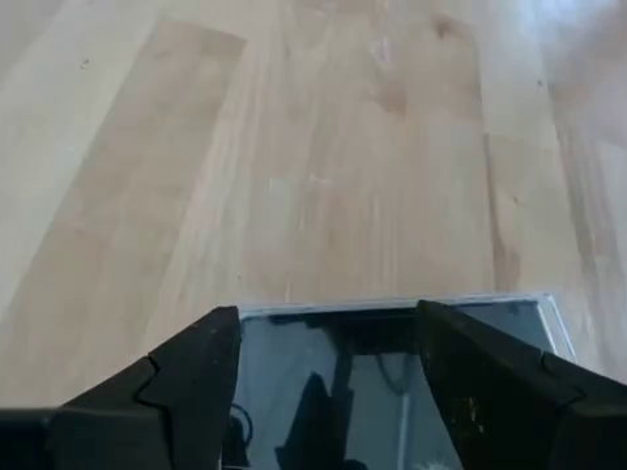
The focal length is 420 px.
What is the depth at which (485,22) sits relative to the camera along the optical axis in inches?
11.94

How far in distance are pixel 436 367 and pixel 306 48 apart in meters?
0.20

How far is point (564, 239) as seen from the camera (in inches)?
8.65

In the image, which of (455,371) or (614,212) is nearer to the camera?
(455,371)

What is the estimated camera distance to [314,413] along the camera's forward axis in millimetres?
150

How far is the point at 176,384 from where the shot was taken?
0.06m

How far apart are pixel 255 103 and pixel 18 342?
14.5 centimetres

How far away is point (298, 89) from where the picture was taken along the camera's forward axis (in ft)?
0.73

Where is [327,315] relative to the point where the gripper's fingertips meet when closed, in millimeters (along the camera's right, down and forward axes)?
(2, 11, 57)

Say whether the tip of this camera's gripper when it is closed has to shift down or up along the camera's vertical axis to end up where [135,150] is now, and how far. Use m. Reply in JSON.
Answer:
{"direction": "up", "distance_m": 0.057}

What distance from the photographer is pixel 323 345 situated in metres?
0.16

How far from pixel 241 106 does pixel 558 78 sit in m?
0.22

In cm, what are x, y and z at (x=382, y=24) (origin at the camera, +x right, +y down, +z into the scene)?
(4.3, -13.4, 27.1)

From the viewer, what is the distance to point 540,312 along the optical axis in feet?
0.64

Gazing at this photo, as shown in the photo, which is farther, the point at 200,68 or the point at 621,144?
the point at 621,144

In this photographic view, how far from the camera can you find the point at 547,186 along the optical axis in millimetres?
237

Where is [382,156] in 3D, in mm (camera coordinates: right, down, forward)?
(34, -40, 215)

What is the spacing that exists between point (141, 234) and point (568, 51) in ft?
1.04

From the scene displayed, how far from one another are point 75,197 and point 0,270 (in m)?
0.04

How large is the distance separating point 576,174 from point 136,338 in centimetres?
24.5

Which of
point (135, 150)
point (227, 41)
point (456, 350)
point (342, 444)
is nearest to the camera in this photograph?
point (456, 350)

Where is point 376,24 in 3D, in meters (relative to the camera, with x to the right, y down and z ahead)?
(0.039, -0.133, 0.270)

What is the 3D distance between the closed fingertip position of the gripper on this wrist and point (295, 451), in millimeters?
63

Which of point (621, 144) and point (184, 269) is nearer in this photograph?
point (184, 269)

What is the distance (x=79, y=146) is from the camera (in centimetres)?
17.4

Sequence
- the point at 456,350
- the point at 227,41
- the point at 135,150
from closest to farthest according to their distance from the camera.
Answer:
the point at 456,350 → the point at 135,150 → the point at 227,41

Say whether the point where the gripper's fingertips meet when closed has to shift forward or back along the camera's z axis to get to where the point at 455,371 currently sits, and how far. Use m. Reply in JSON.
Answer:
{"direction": "back", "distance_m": 0.023}
